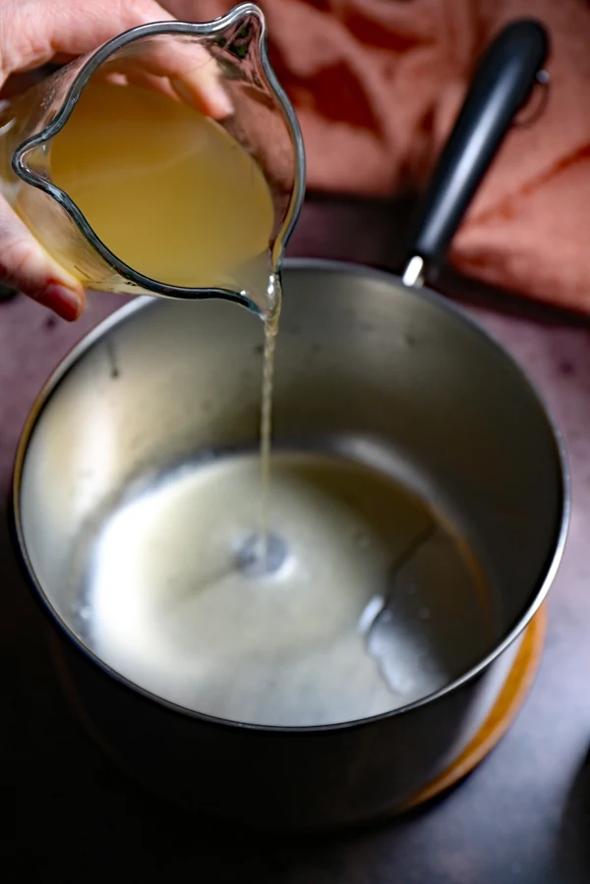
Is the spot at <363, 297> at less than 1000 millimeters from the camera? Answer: Yes.
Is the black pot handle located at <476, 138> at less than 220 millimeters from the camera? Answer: No.
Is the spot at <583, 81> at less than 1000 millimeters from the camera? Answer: Yes.
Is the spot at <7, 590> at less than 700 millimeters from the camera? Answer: Yes.
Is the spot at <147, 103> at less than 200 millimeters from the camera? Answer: No.
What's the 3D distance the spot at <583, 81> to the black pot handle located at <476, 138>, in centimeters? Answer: 10.8 centimeters.
